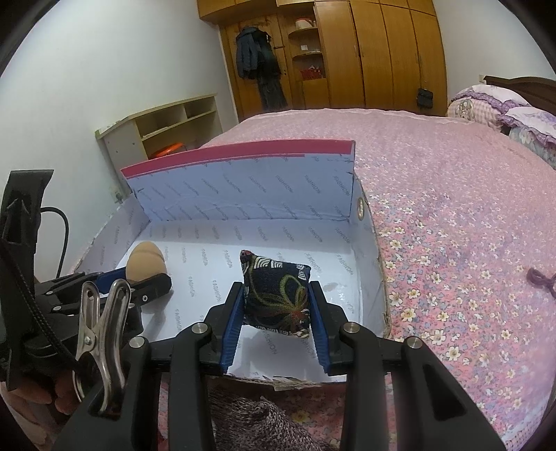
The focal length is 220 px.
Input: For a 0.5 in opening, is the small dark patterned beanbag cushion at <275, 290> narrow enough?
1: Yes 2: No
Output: 2: No
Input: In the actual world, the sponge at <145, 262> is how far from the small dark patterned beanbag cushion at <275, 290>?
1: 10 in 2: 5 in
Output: 2: 5 in
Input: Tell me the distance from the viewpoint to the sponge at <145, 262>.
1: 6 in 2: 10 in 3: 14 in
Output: 1: 6 in
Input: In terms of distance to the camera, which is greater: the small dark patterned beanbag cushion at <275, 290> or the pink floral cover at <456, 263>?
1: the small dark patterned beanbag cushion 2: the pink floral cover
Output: 2: the pink floral cover
